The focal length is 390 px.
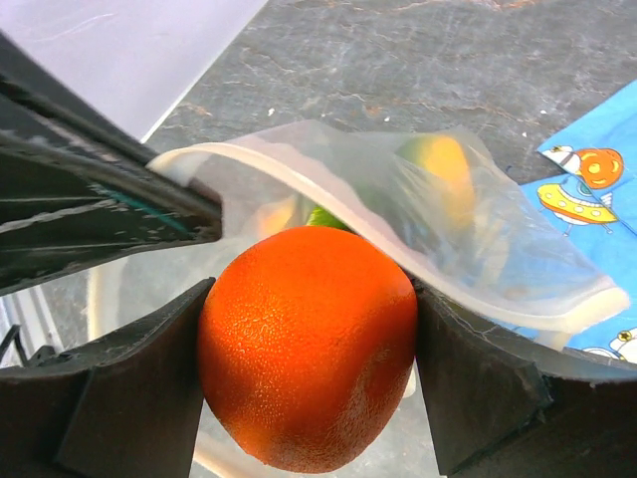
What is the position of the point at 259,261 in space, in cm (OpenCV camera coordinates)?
(-1.6, 0.6, 10.5)

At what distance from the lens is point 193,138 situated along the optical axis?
49.2cm

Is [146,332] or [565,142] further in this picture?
[565,142]

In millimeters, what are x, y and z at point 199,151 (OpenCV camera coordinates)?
(-34, -25, 110)

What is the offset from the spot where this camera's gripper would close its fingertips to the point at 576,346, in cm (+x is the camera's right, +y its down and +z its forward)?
(17.1, 5.3, 10.3)

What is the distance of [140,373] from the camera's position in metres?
0.06

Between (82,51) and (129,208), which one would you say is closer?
(129,208)

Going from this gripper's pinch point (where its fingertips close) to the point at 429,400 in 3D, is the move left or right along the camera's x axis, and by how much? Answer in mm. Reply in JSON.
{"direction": "right", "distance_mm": 24}

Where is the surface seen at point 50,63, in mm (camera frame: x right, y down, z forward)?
(-330, -218, 472)

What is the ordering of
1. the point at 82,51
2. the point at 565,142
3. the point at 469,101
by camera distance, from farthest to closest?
the point at 82,51 > the point at 469,101 > the point at 565,142

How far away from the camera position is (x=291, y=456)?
0.09 meters

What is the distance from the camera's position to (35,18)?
1.446 feet

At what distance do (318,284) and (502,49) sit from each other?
35.6cm

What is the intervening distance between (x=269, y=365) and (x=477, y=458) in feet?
0.15

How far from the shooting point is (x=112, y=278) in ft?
0.48

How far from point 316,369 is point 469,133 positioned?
12.01 inches

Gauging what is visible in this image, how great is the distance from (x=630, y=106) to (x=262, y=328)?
336 mm

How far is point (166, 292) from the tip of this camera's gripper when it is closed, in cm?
31.7

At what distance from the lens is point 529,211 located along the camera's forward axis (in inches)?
11.41

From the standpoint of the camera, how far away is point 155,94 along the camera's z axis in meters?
0.57

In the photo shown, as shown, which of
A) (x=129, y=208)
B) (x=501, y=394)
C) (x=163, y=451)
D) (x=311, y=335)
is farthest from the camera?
(x=129, y=208)

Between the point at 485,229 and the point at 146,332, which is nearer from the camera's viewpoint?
the point at 146,332

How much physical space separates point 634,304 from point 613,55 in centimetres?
20.2

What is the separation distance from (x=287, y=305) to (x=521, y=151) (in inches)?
11.47

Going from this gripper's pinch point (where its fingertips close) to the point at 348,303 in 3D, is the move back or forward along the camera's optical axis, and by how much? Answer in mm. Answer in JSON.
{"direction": "back", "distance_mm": 52}

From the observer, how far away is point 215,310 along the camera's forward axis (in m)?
0.10

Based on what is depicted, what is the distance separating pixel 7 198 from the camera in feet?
0.33
